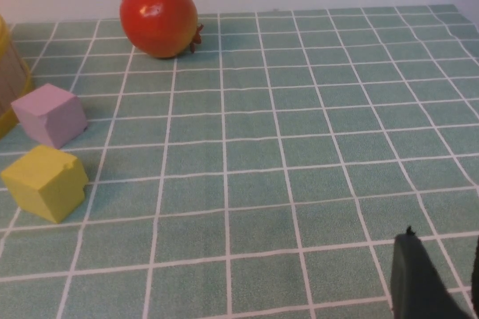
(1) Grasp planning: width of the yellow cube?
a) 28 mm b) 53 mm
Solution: b) 53 mm
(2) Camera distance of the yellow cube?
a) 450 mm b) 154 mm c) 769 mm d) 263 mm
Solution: d) 263 mm
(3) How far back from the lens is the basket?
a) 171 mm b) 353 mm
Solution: b) 353 mm
